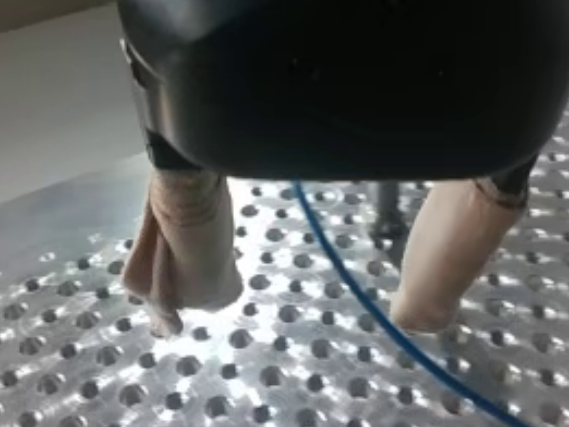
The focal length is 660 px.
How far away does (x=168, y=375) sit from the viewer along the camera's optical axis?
0.21 metres

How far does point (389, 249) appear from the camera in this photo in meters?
0.26

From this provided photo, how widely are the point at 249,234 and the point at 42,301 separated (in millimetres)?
83

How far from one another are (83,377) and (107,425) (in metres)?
0.02

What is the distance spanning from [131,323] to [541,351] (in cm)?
14.0

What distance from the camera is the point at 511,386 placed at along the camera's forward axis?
20.2 centimetres

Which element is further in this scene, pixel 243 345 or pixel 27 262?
pixel 27 262

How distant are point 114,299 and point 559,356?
6.08 inches

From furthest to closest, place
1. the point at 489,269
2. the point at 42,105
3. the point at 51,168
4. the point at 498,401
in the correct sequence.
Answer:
the point at 42,105
the point at 51,168
the point at 489,269
the point at 498,401

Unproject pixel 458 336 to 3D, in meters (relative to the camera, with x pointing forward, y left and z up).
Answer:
(0.222, -0.059, -0.042)

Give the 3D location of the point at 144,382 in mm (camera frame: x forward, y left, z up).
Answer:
(211, 45, -54)

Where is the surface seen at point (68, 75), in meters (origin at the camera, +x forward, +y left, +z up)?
(0.396, 0.127, 0.081)

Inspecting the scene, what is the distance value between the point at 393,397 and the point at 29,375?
0.387 feet

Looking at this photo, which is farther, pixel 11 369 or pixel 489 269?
pixel 489 269

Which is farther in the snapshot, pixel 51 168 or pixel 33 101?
pixel 33 101

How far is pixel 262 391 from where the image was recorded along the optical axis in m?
0.21

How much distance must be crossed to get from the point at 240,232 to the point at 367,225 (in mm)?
52

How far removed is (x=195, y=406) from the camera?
7.98 inches

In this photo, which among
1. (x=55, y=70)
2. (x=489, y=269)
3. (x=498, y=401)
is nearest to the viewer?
(x=498, y=401)

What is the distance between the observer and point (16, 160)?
1.061ft

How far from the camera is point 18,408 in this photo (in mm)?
206

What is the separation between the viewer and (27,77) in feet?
1.30

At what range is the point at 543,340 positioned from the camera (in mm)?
218
